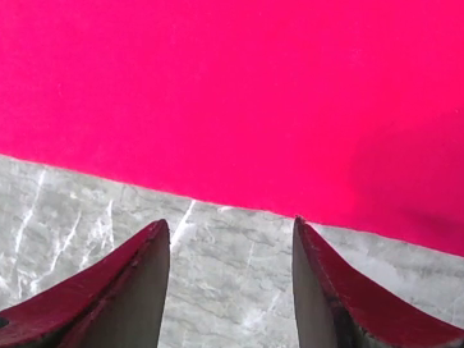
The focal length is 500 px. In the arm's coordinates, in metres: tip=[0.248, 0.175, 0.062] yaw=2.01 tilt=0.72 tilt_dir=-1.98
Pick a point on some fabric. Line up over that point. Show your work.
Fabric: at (391, 51)
Going straight down, the gripper lands at: (300, 180)
Offset right in the picture: about 0.030 m
Offset up in the picture: about 0.049 m
Picture right, in the arm's axes = (cos(yaw), sin(yaw)) = (cos(2.01), sin(2.01)) = (-0.425, 0.905)
Picture up, in the arm's axes = (-sin(yaw), cos(yaw)) = (-0.905, -0.425)
Move = offset right * picture right + offset up * picture up = 0.030 * (-0.425, 0.905) + 0.049 * (-0.905, -0.425) = (-0.057, 0.006) m
New position = tip + move = (0.248, 0.175) + (-0.057, 0.006) = (0.191, 0.181) m
Distance to move = sqrt((-0.057)^2 + 0.006^2) = 0.057 m
Lined up before the move (within 0.02 m)? 0.057 >= 0.02, so no
